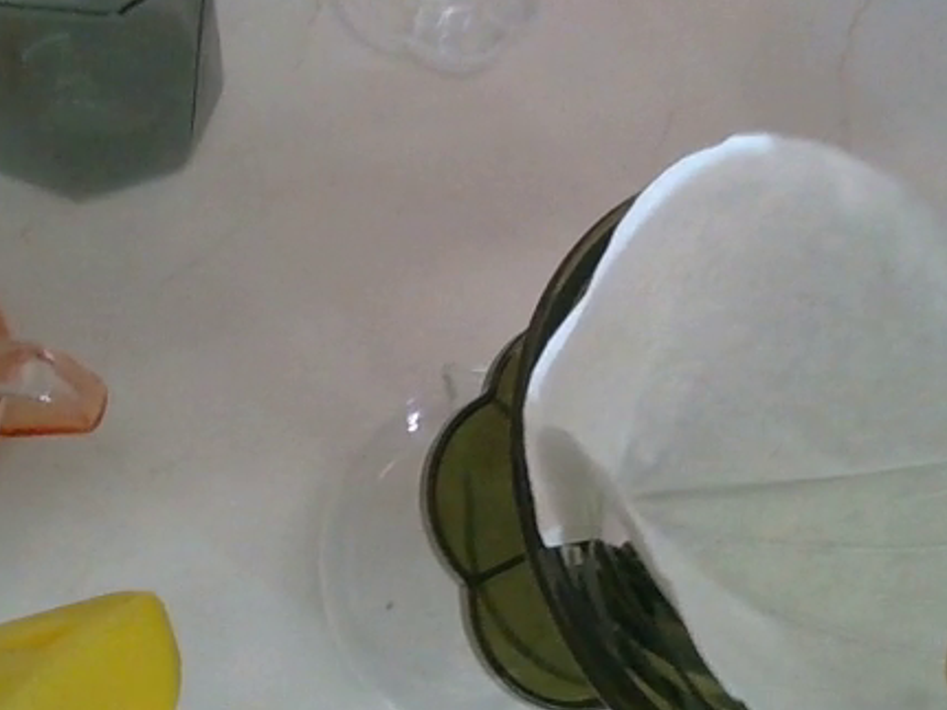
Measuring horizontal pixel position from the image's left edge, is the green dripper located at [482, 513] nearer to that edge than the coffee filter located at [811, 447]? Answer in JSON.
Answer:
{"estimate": "yes"}
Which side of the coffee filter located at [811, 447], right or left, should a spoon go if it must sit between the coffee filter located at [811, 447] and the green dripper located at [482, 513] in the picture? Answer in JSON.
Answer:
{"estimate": "left"}
